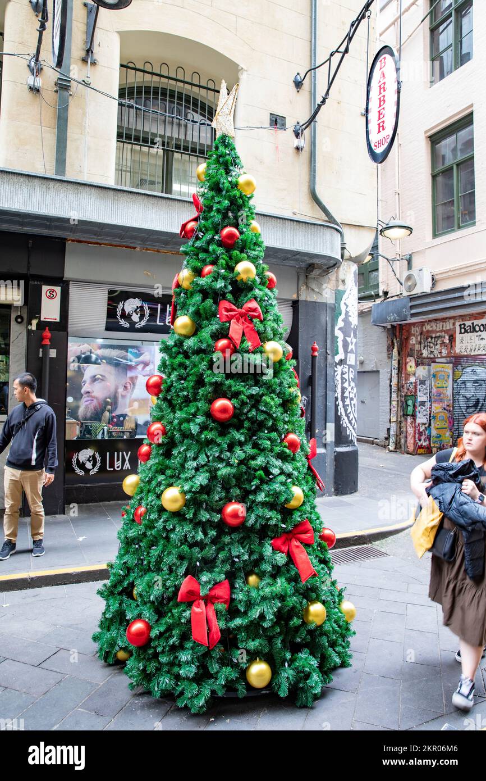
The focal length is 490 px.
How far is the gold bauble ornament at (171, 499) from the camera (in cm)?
277.7
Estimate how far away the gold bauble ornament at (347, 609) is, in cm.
334.8
